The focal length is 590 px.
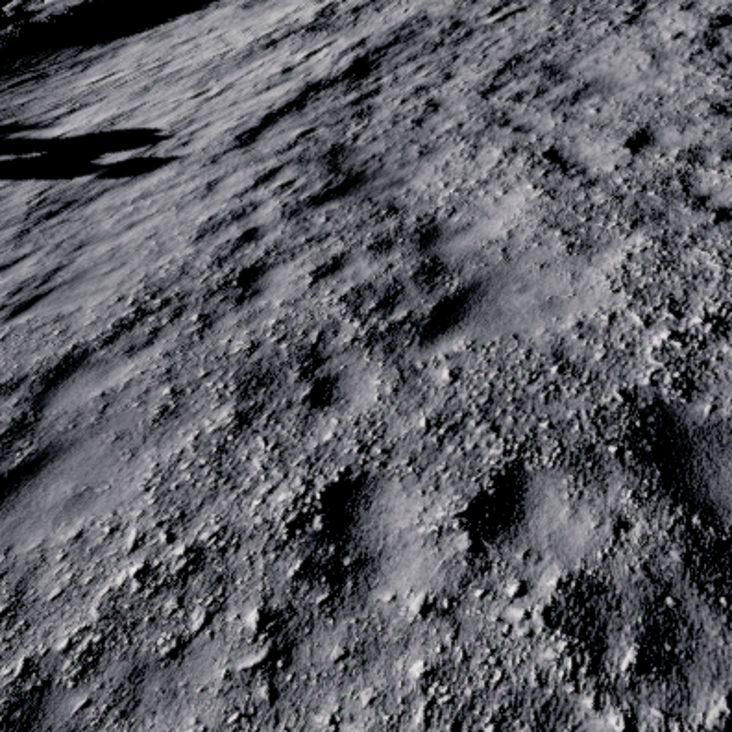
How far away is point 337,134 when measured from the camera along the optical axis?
11.3 meters

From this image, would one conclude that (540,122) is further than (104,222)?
No

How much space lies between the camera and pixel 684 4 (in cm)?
1108

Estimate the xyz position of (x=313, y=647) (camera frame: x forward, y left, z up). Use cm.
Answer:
(309, 27, -153)

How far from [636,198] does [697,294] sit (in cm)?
195

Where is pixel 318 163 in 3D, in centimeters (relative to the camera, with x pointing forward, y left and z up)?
(1022, 66, 318)

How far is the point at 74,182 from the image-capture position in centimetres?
1353

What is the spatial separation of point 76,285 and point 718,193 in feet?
25.8

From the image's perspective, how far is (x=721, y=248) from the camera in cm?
499

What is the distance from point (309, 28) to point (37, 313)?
17652 millimetres

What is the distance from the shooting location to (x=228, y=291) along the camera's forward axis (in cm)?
714

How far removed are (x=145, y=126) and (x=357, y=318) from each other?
13.0 m

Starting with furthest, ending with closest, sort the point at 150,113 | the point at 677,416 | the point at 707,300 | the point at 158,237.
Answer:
the point at 150,113 → the point at 158,237 → the point at 707,300 → the point at 677,416

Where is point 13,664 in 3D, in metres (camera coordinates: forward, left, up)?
(3.62, 2.05, -1.79)

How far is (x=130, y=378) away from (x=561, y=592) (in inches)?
184

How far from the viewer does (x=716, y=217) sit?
17.8 ft

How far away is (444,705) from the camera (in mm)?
2628

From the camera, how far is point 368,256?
6924 mm

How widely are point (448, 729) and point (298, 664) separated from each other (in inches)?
35.1

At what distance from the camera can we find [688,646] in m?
2.50

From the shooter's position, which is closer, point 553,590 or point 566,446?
point 553,590

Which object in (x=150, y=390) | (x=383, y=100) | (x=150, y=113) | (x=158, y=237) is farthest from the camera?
(x=150, y=113)
